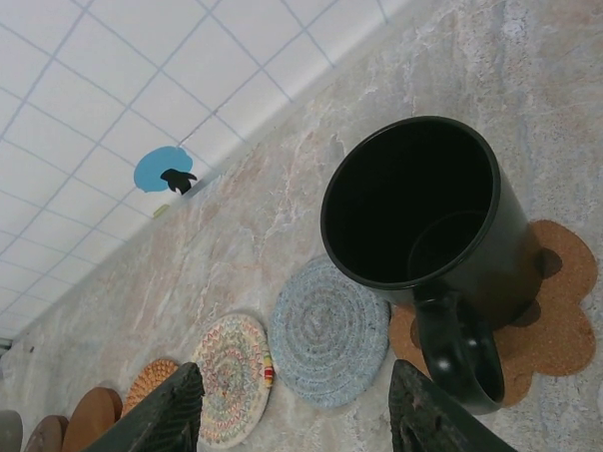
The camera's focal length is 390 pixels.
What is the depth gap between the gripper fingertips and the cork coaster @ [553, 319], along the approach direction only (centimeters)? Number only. 9.0
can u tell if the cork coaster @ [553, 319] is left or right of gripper right
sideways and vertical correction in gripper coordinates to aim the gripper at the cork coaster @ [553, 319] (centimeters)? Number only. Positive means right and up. (13.2, -4.9)
